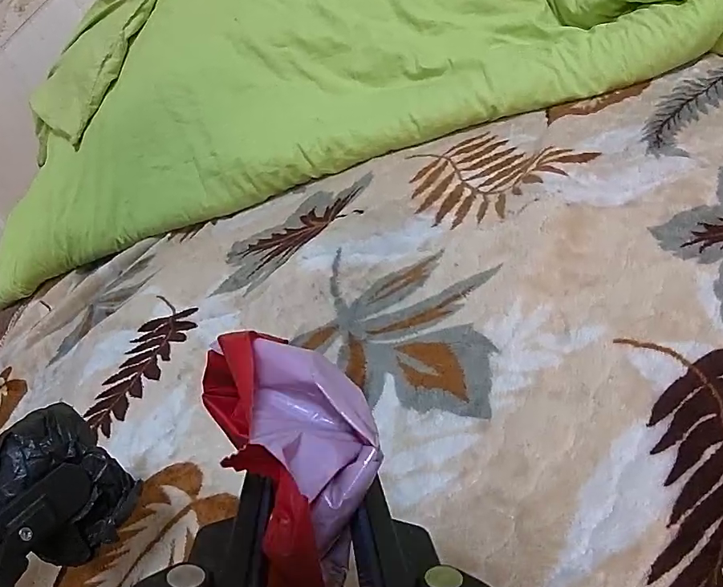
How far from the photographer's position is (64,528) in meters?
0.15

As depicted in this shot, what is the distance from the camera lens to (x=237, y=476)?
23.1 centimetres

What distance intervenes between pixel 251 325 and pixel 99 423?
139 millimetres

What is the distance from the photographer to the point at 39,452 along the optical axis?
0.522 feet

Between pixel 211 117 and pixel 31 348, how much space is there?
1.142ft

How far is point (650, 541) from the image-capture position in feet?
0.42

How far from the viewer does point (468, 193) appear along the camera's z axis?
35.9 centimetres

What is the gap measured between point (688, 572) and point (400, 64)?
507 mm

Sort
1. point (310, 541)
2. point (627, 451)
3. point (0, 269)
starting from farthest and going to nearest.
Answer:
point (0, 269) → point (627, 451) → point (310, 541)

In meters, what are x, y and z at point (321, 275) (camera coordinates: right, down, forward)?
(-0.026, -0.012, 0.320)

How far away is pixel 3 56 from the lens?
0.78m

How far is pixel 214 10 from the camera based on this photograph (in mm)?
557

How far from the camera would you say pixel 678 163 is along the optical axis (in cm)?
28.3

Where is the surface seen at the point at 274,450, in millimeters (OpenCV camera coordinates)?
(-18, 33, 100)

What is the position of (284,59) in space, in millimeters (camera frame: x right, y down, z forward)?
(-83, -278, 531)

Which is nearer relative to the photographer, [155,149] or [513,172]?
[513,172]

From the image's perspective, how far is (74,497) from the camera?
153 mm

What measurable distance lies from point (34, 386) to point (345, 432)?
1.544 ft

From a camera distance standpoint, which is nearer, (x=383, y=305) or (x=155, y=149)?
(x=383, y=305)

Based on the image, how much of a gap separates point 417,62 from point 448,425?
0.41 meters

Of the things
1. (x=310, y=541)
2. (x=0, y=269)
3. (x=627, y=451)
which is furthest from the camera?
(x=0, y=269)

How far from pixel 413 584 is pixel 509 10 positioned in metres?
0.58

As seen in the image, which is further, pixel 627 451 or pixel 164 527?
pixel 164 527
